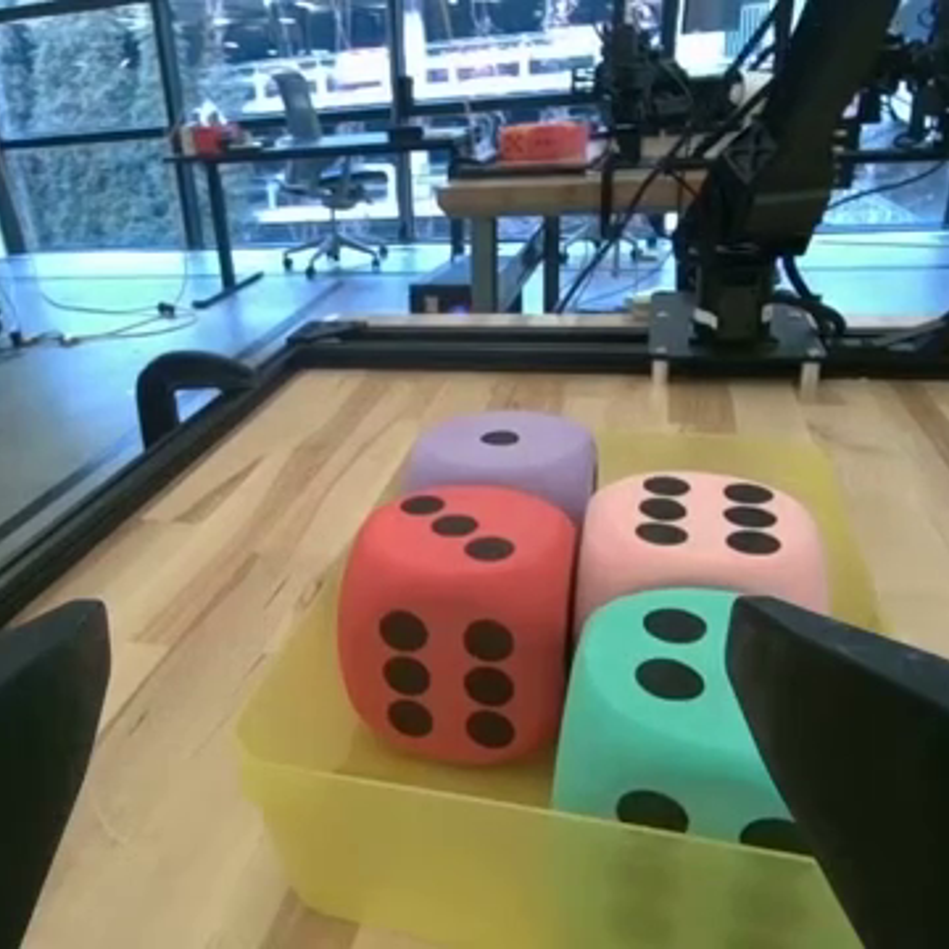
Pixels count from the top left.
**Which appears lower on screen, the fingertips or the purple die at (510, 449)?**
In the image, the fingertips appear lower than the purple die at (510, 449).

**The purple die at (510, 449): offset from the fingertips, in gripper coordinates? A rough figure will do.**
It's 6 cm to the right, 6 cm down and 26 cm forward.

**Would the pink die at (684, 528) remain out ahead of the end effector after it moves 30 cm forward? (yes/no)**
no

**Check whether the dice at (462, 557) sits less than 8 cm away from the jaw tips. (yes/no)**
no

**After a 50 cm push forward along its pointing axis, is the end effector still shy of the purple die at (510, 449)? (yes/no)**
no

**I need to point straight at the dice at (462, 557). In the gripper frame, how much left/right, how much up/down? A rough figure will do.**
The alignment correction needed for the dice at (462, 557) in the gripper's frame is 3 cm to the right and 7 cm down.

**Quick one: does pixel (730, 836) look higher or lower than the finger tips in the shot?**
Pixel (730, 836) is lower in the shot.

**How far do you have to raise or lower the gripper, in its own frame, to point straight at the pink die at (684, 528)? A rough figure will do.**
For the arm to point straight at the pink die at (684, 528), its up/down shift in the gripper frame is 6 cm down.

